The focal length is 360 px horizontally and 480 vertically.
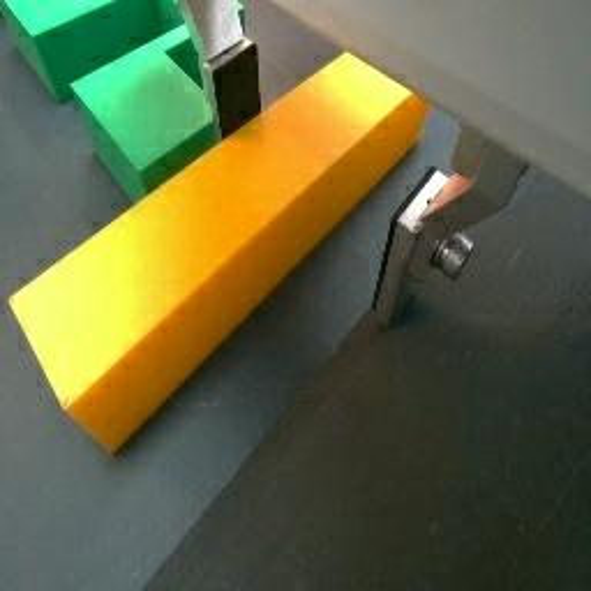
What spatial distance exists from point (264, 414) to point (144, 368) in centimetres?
4.6

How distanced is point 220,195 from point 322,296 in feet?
0.186

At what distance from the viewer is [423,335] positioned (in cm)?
11.7

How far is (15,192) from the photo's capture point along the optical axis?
0.583 feet

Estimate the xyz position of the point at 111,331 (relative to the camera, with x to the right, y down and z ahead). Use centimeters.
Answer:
(-5.4, 0.8, 10.9)

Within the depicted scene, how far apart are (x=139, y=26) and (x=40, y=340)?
175 millimetres

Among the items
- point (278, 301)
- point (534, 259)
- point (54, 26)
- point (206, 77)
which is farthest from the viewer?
point (54, 26)

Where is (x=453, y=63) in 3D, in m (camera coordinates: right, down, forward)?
(0.025, -0.027, 0.055)

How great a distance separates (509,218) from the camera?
0.139m

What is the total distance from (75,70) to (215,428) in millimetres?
178

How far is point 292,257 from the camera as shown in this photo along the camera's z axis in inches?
6.09

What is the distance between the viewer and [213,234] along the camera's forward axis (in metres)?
0.127

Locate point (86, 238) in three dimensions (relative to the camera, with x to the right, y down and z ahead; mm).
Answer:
(-95, -20, 168)

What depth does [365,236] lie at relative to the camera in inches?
6.98

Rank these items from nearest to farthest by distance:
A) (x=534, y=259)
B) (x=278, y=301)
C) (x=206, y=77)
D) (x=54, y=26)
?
(x=534, y=259), (x=206, y=77), (x=278, y=301), (x=54, y=26)

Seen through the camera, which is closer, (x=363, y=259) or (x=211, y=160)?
(x=211, y=160)

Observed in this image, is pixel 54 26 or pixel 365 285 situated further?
pixel 54 26

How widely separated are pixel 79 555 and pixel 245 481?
0.185ft

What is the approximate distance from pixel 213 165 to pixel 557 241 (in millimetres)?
118

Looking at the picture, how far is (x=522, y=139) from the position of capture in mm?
53

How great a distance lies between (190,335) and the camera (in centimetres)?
12.8

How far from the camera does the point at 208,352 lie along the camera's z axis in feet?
0.467
